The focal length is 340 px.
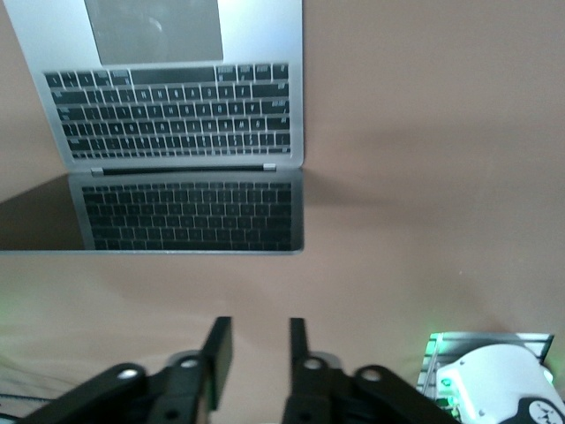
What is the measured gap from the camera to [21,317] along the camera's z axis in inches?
22.34

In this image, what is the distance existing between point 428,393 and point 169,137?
2.042ft

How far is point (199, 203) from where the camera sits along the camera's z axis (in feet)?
1.097

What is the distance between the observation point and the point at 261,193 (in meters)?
0.350

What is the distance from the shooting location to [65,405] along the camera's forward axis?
9.5 centimetres

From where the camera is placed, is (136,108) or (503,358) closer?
(136,108)

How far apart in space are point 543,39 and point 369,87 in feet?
0.595

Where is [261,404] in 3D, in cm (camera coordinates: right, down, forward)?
(-4.4, 36.8, 65.4)

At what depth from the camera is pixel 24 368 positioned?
0.630 m

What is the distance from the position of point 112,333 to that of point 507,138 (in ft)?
2.144

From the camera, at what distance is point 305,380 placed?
10.7cm

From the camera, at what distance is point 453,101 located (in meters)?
0.385

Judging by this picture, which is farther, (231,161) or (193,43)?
(231,161)

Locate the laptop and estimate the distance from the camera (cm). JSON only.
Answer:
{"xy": [177, 115], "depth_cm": 39.5}

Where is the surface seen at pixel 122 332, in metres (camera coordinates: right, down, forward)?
(-0.276, 0.202, 0.576)

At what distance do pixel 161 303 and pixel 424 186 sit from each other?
428 mm

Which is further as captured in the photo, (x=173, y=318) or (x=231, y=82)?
(x=173, y=318)

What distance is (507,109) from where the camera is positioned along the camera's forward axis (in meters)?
0.387
